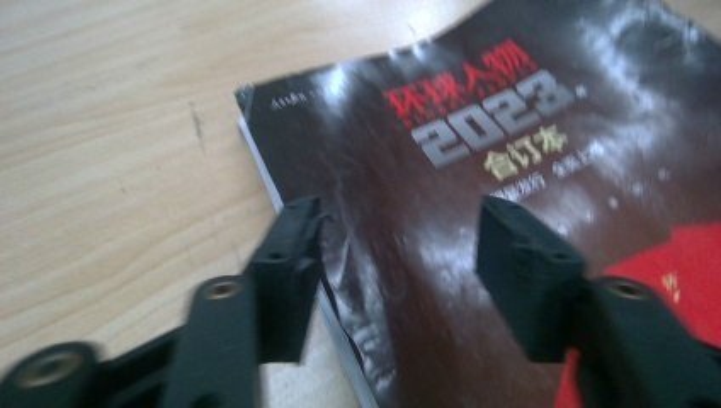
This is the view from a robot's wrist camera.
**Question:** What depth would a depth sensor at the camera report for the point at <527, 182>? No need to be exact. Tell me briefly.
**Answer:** 16 cm, roughly.

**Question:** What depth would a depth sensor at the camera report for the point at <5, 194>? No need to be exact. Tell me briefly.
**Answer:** 19 cm, roughly.

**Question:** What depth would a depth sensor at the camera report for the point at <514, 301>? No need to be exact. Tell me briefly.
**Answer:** 8 cm, roughly.

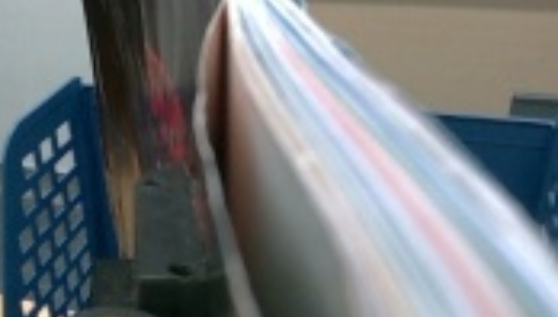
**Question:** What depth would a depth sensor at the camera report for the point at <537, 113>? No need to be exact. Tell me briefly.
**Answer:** 147 cm, roughly.

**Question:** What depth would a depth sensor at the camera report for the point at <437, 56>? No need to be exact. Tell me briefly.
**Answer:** 146 cm, roughly.

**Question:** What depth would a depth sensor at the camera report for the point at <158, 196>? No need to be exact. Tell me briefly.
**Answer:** 10 cm, roughly.

